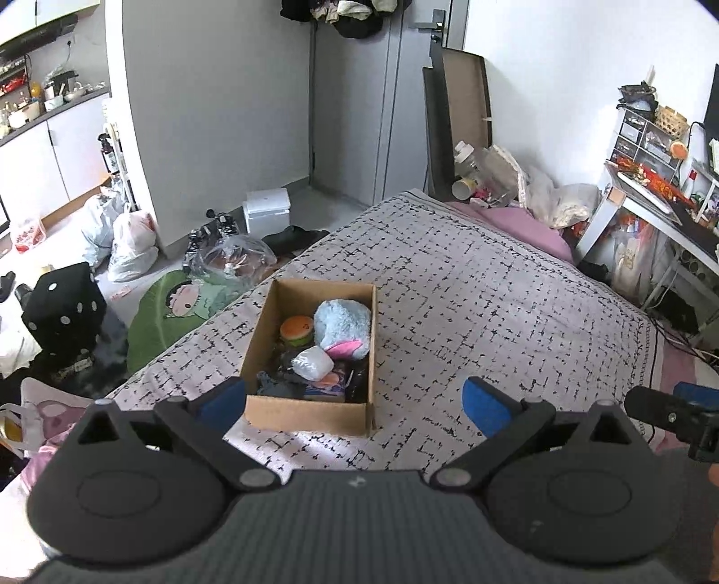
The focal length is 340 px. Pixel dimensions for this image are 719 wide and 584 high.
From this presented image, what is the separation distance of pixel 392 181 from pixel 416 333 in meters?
1.12

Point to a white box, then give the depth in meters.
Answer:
(268,209), 1.374 meters

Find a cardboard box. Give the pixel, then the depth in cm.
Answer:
(261, 342), 42.6 cm

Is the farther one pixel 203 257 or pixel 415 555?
pixel 203 257

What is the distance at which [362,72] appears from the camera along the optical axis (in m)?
1.22

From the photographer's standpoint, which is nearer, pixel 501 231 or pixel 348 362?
pixel 348 362

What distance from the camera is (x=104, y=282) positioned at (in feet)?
3.87

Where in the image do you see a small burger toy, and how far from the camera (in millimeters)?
(297, 329), 484 millimeters

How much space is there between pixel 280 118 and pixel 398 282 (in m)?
1.24

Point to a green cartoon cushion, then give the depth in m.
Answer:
[175, 301], 1.145 m

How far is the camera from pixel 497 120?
3.305ft

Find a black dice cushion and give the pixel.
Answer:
[63, 306]

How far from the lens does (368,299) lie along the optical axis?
485mm

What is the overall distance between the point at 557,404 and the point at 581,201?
0.63 meters

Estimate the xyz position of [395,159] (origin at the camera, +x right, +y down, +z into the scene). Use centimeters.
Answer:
(17.8, -62.9, 139.8)

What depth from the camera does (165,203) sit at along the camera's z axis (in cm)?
118.6

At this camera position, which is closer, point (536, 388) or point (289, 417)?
point (289, 417)

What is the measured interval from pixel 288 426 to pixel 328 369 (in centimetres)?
8.7

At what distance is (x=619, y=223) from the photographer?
31.86 inches

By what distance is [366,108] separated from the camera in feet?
4.36

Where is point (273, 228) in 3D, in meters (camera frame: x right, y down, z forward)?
(-0.358, -0.311, 1.405)

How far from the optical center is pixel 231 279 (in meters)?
1.20

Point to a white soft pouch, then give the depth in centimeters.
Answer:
(311,363), 39.7 centimeters
